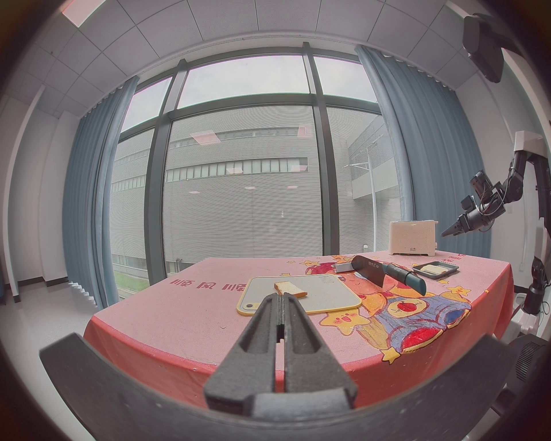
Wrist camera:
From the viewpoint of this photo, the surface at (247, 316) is 24.5 cm away.
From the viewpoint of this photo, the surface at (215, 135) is 117.4 cm away.
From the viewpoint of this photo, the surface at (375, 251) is 106.0 cm away.
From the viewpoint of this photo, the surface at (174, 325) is 19.5 cm away.
